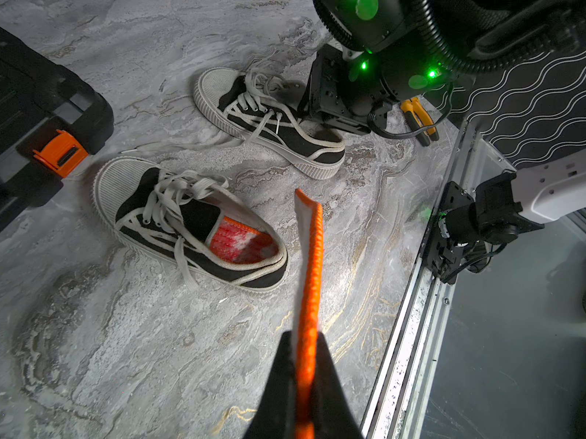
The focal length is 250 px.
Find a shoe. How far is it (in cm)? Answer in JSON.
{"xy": [173, 215], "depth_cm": 24.7}
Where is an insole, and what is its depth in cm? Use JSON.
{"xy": [241, 244], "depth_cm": 30.7}
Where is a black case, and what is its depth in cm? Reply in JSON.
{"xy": [24, 98], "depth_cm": 23.2}
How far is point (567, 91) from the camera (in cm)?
48.1
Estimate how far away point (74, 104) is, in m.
0.25
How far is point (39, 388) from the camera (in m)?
0.23
